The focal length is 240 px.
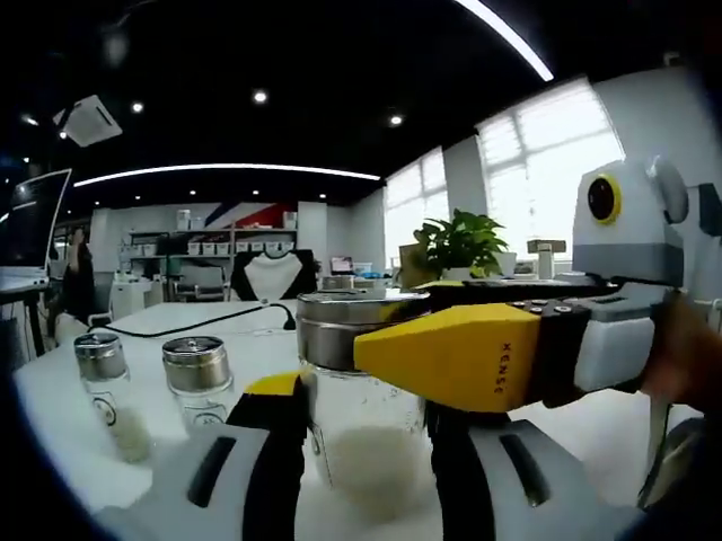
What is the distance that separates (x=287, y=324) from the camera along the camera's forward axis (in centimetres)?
49.1

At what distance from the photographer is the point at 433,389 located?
51 millimetres

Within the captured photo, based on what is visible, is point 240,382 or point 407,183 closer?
point 240,382

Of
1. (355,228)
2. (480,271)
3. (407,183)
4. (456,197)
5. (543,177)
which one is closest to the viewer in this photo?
(480,271)

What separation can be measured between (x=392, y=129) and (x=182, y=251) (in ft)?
11.941

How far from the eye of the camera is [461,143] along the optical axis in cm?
261.1

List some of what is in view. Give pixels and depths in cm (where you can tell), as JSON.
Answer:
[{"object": "white table", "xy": [69, 406]}, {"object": "potted plant", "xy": [460, 242], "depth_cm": 85.0}, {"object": "seasoning bottle", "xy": [368, 455], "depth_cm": 7.2}, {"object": "steel cap", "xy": [329, 321], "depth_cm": 7.2}]

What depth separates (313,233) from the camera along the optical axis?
16.932ft

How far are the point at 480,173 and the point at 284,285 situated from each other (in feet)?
8.172

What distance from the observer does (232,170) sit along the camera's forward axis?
155.63 inches

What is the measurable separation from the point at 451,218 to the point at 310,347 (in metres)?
3.130

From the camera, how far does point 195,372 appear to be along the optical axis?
0.303 ft

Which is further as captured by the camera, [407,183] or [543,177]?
[407,183]

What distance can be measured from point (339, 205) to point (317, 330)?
5704 mm

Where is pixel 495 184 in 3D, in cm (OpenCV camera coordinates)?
(144.9, -96.0, 230.9)

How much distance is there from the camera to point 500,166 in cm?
221.4

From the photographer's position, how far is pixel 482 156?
7.867 feet

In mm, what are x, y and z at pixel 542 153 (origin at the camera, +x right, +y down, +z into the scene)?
(1749, -1157, 1710)
